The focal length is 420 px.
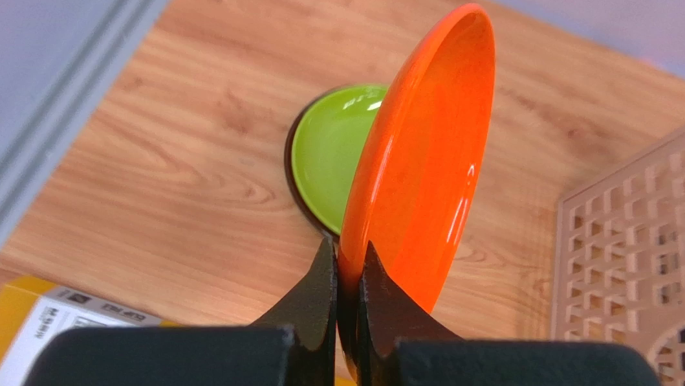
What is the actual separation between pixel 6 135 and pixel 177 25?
165 millimetres

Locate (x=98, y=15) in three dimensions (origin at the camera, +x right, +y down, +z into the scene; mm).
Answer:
(-223, -162, 387)

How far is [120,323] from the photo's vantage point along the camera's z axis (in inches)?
10.31

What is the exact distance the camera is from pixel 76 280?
287mm

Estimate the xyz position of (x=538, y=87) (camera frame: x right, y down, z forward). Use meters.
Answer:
(0.214, -0.115, 0.452)

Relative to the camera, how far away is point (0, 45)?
0.320 m

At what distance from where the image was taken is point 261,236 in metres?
0.325

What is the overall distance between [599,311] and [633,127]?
10.52 inches

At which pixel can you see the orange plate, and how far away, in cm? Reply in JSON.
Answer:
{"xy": [427, 156], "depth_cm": 20.1}

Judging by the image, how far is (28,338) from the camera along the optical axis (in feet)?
0.824

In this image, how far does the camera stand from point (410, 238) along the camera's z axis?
20.4 centimetres

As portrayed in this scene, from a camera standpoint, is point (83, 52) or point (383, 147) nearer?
point (383, 147)

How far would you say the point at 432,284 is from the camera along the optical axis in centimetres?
21.2

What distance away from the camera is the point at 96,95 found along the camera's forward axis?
346 mm

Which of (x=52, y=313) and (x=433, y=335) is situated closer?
(x=433, y=335)

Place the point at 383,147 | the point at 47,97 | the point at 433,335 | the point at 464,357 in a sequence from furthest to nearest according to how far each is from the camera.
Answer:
1. the point at 47,97
2. the point at 383,147
3. the point at 433,335
4. the point at 464,357

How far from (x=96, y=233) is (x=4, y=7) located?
7.25 inches

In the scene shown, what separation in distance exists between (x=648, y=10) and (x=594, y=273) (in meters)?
0.340
